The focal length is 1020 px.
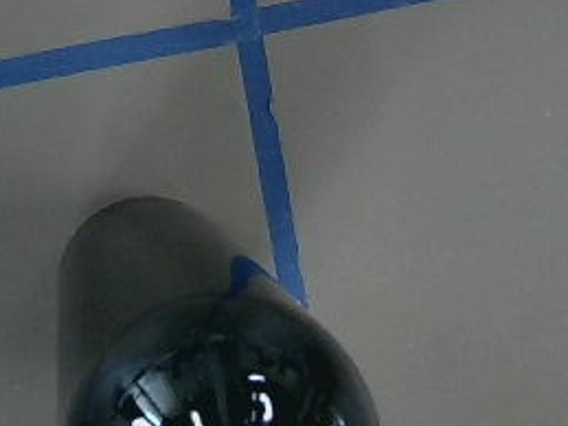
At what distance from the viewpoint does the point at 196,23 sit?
360 mm

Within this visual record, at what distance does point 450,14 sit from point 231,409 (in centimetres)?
21.8

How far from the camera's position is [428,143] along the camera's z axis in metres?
0.390

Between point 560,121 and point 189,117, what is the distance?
0.466ft

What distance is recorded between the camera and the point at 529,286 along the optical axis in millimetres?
411

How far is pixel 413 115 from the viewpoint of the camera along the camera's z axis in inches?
15.21

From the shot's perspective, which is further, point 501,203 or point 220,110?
point 501,203

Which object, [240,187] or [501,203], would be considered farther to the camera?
[501,203]

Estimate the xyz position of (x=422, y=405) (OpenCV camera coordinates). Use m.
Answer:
(0.053, 0.074, 0.410)

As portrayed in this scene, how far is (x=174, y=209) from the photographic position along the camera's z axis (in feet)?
1.158

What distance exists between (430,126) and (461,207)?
0.111ft

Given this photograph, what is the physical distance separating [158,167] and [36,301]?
66 mm

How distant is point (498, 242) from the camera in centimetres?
40.4

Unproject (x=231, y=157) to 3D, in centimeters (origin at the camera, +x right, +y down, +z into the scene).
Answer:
(-1.9, -2.0, 37.2)

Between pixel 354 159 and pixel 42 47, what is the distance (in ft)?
0.400

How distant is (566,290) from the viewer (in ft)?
1.362

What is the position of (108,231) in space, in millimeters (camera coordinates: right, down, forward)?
(-57, 6, 327)

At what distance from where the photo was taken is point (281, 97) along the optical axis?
1.222 ft

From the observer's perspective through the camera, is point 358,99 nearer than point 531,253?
Yes

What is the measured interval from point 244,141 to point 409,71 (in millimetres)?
66

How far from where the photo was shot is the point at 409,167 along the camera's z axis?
0.390m
